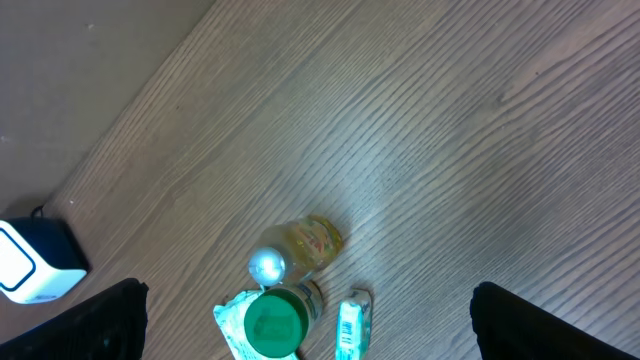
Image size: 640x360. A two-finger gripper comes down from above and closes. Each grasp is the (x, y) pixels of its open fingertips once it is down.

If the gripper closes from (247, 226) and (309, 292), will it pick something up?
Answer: Yes

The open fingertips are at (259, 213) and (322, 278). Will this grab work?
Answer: No

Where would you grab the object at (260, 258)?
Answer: [[257, 225], [306, 285]]

